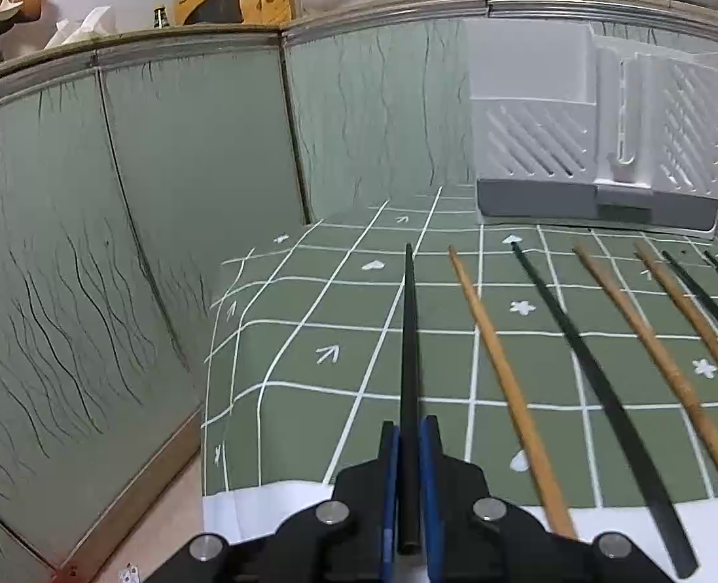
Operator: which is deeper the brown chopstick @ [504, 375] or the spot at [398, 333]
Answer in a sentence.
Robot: Looking at the brown chopstick @ [504, 375] and the spot at [398, 333], the one further back is the spot at [398, 333].
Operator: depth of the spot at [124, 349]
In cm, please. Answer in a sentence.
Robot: The z-distance from the camera to the spot at [124, 349] is 56.9 centimeters.
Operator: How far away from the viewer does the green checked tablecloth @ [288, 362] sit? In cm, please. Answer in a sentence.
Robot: Measured from the camera, the green checked tablecloth @ [288, 362] is 19.9 centimeters away.
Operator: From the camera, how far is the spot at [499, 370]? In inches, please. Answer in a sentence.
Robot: The spot at [499, 370] sits 6.6 inches from the camera.
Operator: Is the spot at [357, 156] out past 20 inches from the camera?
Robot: yes
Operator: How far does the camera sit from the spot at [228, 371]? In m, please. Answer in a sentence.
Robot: Relative to the camera, the spot at [228, 371] sits at a depth of 0.232 meters.
